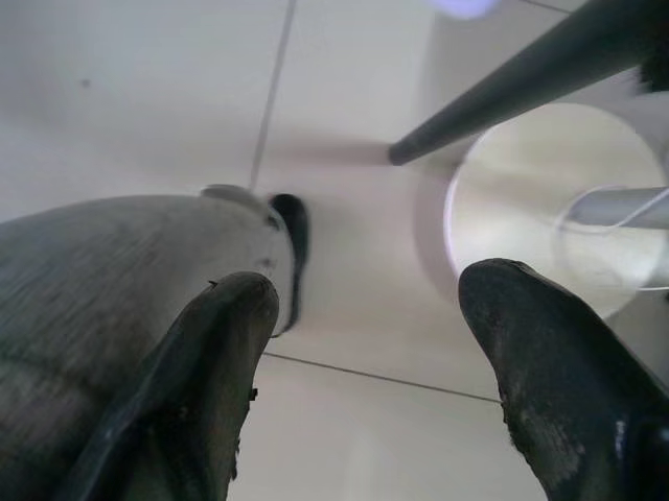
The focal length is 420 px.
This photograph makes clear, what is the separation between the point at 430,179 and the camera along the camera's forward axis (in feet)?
2.050

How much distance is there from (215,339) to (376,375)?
0.621m

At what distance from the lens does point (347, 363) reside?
651mm

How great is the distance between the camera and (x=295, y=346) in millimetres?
641

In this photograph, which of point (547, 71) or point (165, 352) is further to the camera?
point (547, 71)

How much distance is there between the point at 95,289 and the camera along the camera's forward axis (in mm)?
88

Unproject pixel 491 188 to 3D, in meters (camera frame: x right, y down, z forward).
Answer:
(0.233, -0.081, 0.611)

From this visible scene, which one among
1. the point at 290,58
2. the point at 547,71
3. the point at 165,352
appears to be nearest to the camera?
the point at 165,352

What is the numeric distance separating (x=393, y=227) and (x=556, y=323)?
0.569 metres

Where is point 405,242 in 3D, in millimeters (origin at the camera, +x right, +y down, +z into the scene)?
(110, -2, 635)

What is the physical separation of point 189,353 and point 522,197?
63.4 cm

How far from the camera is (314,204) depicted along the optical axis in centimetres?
62.6

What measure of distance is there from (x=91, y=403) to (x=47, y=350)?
1.4 cm

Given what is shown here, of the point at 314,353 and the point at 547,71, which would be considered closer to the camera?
the point at 547,71

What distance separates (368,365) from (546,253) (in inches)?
12.57

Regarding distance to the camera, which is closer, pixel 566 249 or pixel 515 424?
pixel 515 424

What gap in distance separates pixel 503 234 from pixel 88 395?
24.59 inches

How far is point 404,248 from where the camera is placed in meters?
0.637

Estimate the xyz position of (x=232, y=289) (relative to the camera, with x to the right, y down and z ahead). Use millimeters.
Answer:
(-20, 9, 85)

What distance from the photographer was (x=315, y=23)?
605mm

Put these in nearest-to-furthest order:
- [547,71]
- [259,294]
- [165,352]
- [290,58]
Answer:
[165,352] < [259,294] < [547,71] < [290,58]

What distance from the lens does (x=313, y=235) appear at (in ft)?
2.068

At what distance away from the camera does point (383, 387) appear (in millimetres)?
654
